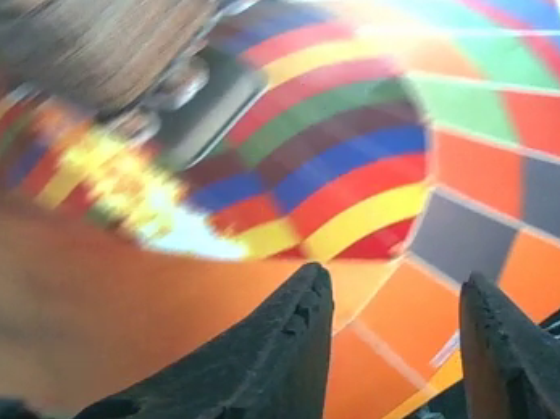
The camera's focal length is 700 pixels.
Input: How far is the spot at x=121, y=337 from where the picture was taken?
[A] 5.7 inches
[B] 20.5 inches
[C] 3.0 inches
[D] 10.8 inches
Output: D
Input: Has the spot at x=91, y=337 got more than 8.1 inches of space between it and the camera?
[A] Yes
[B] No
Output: A
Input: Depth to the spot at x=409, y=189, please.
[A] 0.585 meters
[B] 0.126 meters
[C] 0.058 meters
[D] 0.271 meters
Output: D
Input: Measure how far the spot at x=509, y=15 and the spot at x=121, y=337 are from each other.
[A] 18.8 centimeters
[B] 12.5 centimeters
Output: A
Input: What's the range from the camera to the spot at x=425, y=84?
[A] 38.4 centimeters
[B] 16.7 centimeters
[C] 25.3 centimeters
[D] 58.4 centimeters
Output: C
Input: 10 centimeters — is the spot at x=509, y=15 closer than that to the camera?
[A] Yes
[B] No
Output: B
